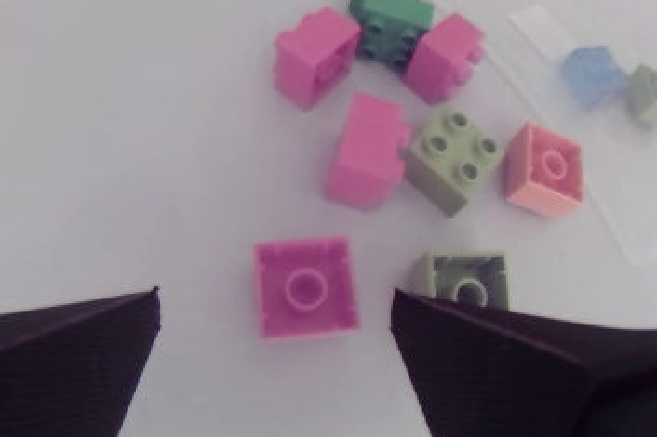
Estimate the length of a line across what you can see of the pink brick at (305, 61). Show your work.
Actual size ≈ 4.2 cm
Opposite edges: (278, 86), (352, 20)
Apparent size = √((352 - 278)² + (86 - 20)²) = 99 px
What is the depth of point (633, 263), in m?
0.16
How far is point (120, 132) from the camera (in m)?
0.18
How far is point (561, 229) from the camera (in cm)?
16.5
